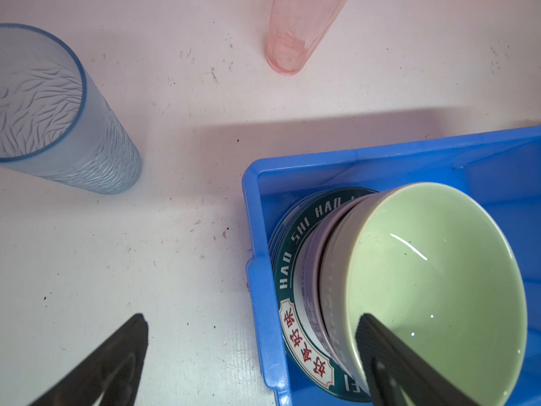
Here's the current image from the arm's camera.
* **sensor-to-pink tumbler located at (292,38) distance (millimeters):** 263
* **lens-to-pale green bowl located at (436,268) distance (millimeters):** 218
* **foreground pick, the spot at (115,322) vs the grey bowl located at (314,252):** grey bowl located at (314,252)
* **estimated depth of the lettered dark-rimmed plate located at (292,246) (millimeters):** 238
